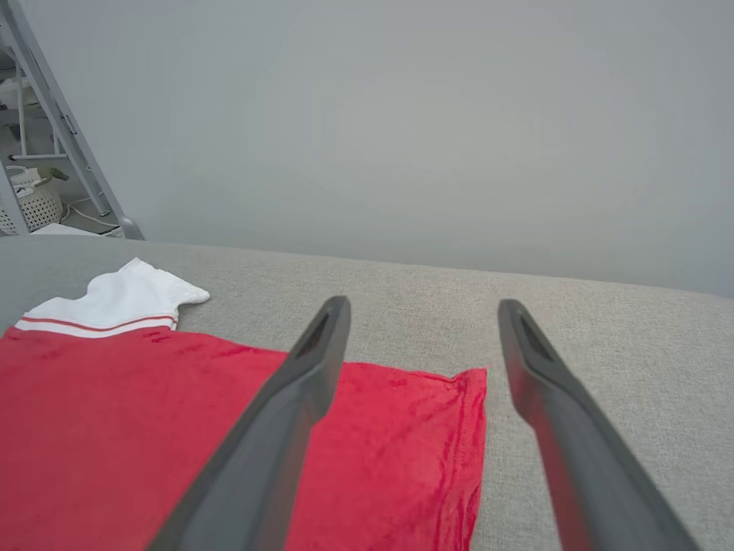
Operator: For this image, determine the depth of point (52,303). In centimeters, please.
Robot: 40.3
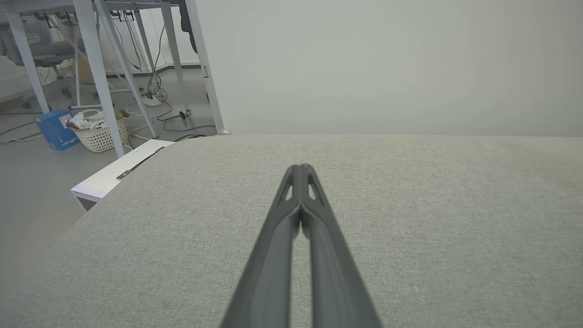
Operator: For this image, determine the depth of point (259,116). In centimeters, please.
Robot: 72.4
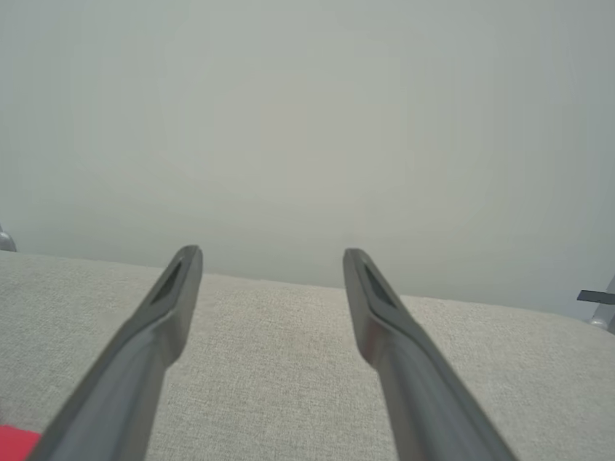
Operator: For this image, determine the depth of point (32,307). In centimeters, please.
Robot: 34.9
